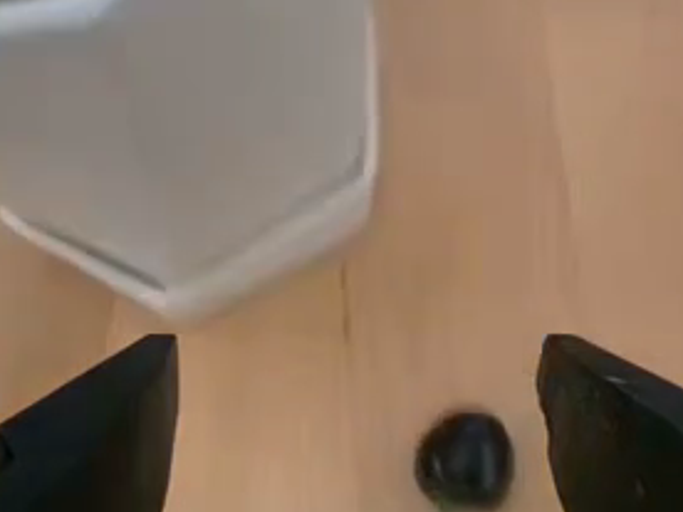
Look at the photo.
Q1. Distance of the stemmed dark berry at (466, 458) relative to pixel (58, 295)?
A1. 5.5 inches

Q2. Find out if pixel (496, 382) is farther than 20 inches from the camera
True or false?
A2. false

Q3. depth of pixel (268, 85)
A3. 6.7 inches

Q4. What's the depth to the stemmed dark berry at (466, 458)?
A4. 7.7 inches

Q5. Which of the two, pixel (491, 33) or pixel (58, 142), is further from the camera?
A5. pixel (491, 33)

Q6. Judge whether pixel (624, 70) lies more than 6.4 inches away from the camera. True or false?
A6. true

